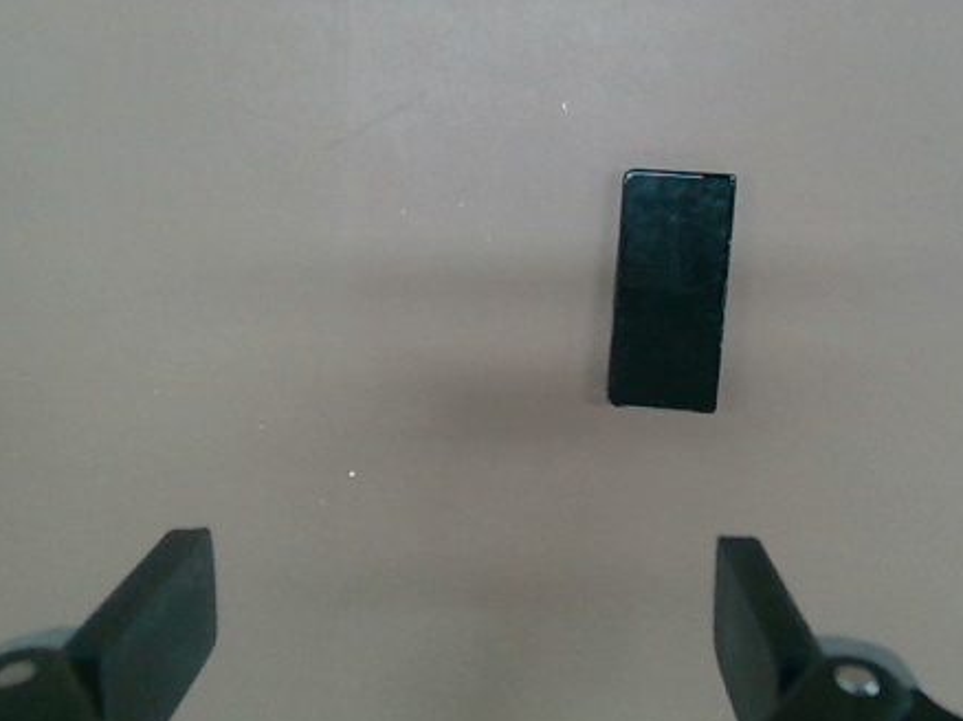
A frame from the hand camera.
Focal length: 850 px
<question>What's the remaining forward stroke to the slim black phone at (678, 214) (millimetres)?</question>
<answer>The slim black phone at (678, 214) is 391 mm ahead.</answer>
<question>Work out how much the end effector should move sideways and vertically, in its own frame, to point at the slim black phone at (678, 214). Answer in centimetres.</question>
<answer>The in-plane displacement from the gripper axis to the slim black phone at (678, 214) amounts to 11.1 cm to the right and 3.5 cm up.</answer>
